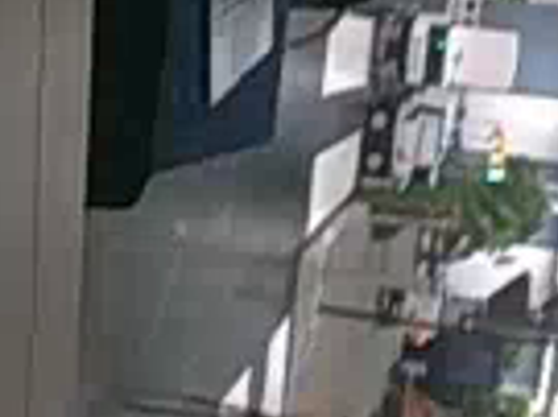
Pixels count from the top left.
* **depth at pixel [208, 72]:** 118.4 centimeters
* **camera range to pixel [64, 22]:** 76.0 centimeters
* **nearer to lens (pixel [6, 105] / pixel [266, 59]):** pixel [6, 105]
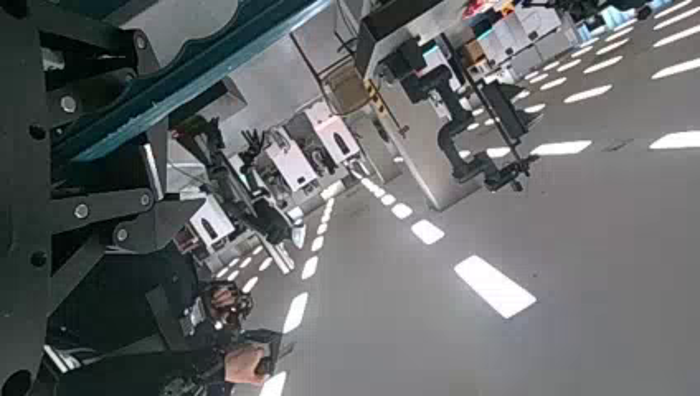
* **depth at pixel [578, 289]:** 252.3 centimeters
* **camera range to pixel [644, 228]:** 267.0 centimeters
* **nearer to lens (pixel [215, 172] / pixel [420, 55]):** pixel [420, 55]
